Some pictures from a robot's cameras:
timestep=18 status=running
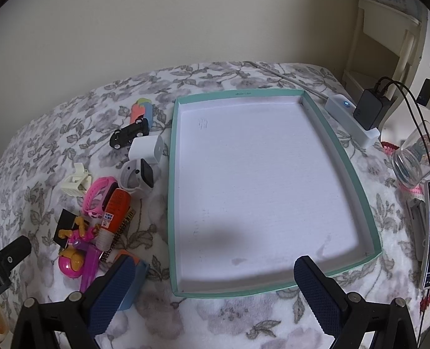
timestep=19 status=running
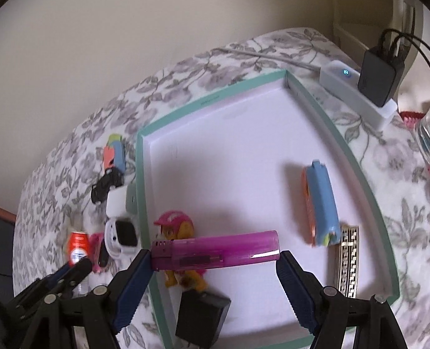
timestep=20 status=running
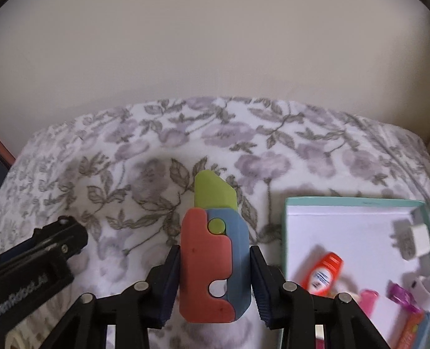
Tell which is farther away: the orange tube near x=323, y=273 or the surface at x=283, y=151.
the surface at x=283, y=151
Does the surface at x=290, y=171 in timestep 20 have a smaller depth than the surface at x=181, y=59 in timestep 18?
yes
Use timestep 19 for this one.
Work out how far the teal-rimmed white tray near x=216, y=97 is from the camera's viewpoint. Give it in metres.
~0.248 m
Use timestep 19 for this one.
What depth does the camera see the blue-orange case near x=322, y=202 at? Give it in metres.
~0.131 m
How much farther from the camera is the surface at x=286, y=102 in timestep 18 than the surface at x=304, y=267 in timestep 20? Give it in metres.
0.160 m
